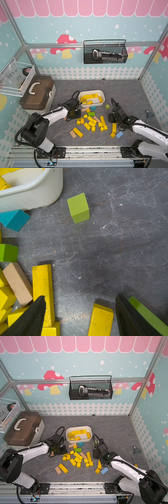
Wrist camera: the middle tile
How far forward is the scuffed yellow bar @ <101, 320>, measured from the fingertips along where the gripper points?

1.7 cm.

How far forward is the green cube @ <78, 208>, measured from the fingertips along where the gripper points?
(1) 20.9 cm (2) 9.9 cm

(2)

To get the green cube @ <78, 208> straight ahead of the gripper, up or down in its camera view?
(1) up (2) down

(1)

